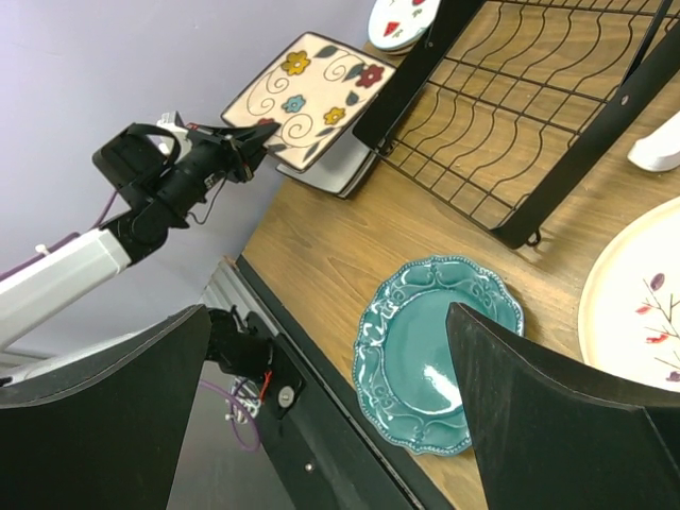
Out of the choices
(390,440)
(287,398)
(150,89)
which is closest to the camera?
(390,440)

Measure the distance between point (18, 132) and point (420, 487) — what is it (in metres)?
0.704

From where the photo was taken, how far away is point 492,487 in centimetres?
10.4

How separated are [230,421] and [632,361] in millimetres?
550

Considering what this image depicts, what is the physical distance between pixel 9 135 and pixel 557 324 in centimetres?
74.3

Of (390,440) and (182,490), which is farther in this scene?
(182,490)

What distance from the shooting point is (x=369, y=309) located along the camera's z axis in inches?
19.78

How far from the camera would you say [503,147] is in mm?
458

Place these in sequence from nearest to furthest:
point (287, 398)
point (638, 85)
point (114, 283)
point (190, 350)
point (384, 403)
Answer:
point (190, 350), point (638, 85), point (384, 403), point (287, 398), point (114, 283)

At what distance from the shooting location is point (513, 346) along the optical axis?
3.84 inches

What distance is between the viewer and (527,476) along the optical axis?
8.4 centimetres

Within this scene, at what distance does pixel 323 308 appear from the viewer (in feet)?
1.950

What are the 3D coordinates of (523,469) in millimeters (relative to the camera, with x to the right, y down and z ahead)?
(37, 44, 86)

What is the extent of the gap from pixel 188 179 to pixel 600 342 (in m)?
0.481

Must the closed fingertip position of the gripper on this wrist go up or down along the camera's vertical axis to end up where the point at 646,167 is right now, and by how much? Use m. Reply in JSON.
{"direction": "up", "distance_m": 0.095}

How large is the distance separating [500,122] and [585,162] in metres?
0.128

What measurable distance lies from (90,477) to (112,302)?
0.790 metres

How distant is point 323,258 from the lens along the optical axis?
24.92 inches

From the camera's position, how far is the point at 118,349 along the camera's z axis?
10.1 cm

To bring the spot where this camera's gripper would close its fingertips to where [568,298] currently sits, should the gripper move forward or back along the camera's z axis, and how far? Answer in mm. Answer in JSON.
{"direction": "forward", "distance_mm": 224}

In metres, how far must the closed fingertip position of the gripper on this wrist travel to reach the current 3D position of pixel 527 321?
0.305

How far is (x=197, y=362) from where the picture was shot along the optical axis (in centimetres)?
13.4

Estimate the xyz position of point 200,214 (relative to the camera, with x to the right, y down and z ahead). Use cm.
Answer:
(-27.2, -8.2, 79.5)

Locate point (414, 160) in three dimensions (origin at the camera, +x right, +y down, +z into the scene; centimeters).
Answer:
(9.5, -12.6, 54.8)

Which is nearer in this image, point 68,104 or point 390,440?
point 390,440

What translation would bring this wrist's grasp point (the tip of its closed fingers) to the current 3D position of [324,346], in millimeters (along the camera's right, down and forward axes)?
(-19, 102, 417)
